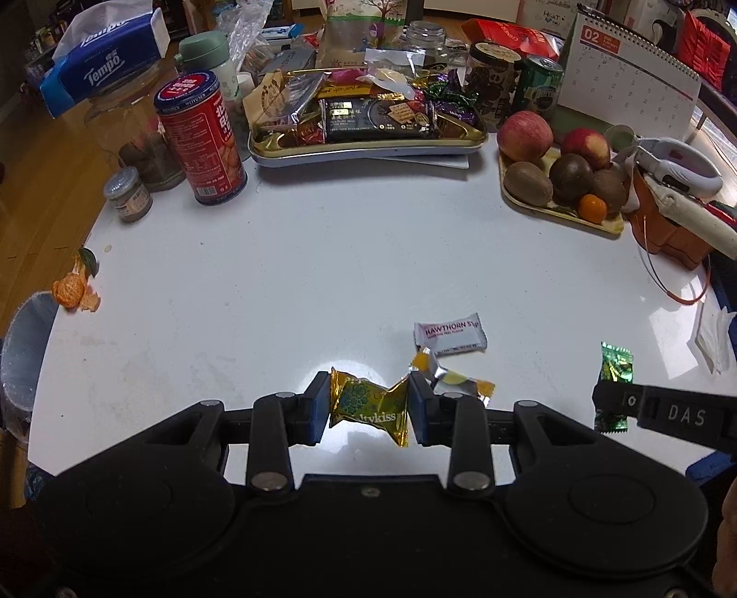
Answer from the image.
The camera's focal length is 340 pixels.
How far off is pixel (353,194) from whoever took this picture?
39.4 centimeters
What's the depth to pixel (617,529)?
3.7 centimeters
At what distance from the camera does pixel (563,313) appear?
32.3 centimeters
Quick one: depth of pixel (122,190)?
33.5 centimeters
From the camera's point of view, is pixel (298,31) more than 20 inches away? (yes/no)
Yes
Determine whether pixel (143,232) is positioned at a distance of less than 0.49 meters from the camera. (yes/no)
Yes
